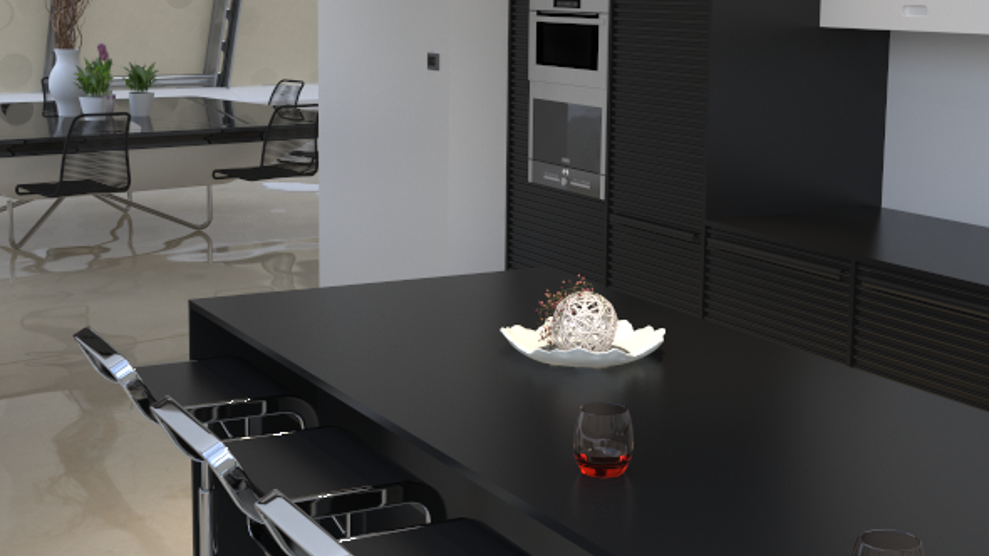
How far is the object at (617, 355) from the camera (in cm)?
317.5
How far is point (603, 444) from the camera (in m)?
2.33
